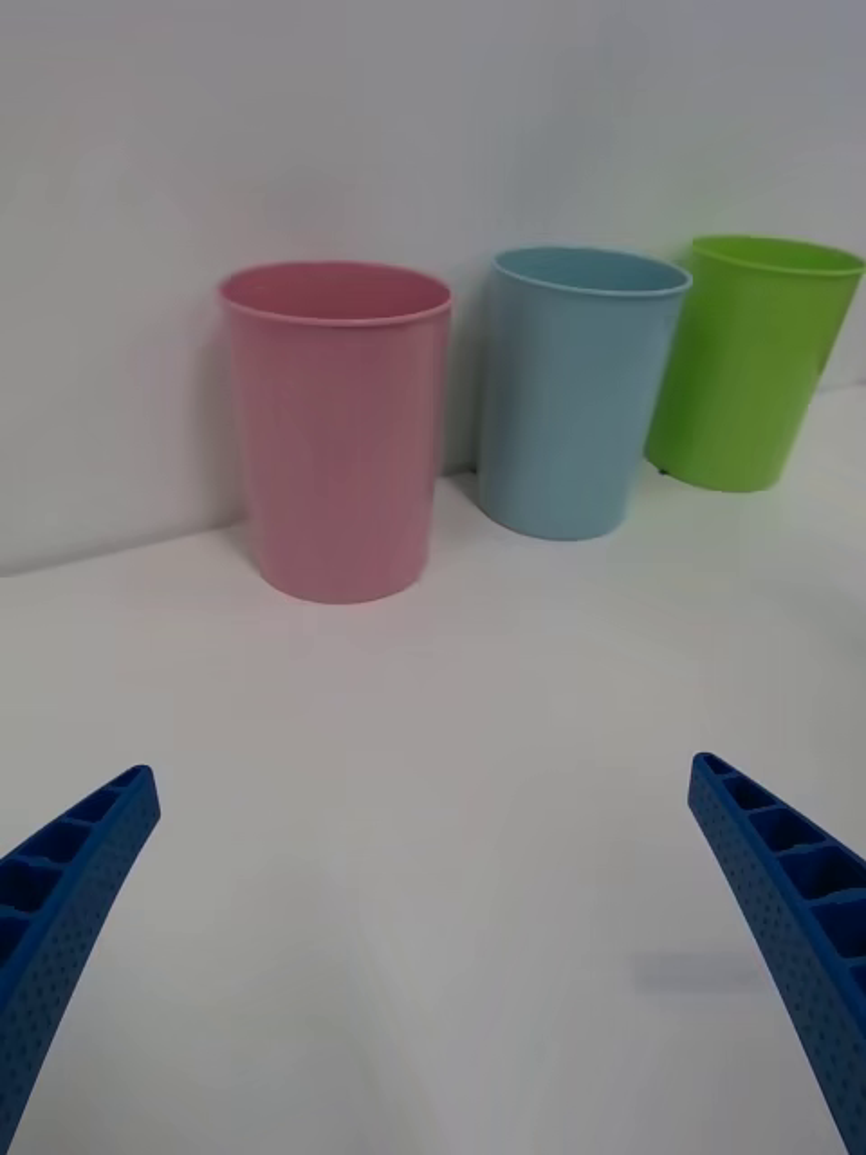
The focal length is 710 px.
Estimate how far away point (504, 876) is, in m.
0.37
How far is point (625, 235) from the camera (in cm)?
68.4
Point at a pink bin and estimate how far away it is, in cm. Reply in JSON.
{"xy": [338, 399], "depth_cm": 45.9}
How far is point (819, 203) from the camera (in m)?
0.77
